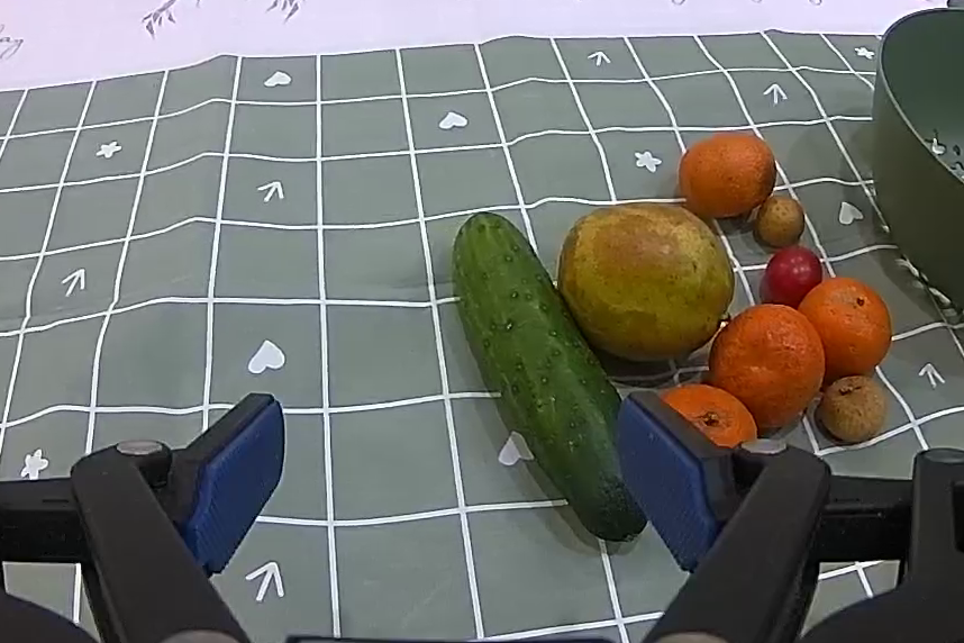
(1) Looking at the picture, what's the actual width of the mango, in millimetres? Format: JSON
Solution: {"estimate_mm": 62}
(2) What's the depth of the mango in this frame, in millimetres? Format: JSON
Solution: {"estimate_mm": 294}
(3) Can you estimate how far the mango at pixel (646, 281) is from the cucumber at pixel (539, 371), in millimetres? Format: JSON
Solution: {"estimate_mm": 50}
